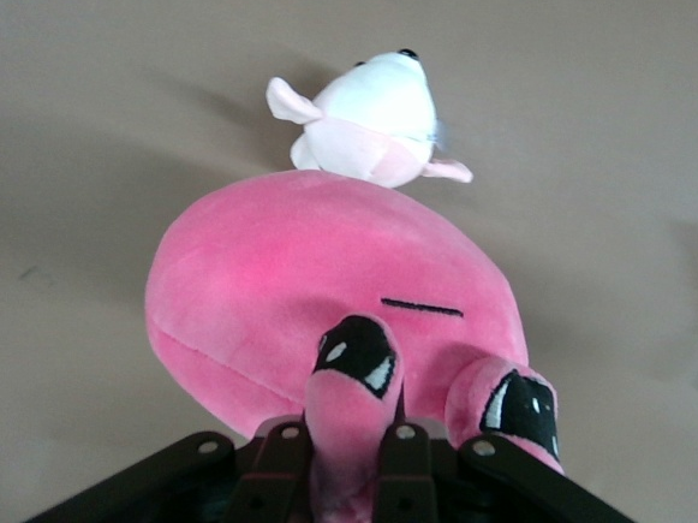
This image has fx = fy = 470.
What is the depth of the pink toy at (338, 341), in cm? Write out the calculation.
Actual span ≈ 13.8 cm
Opposite edges: (180, 382), (512, 297)
Apparent span = sqrt((512 - 180)^2 + (382 - 297)^2) = 343 px
Distance = focal length * actual span / apparent span = 470 * 13.8 / 343 = 18.9 cm
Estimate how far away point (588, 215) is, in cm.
60.4
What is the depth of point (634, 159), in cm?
60.4
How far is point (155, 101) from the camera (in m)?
0.436
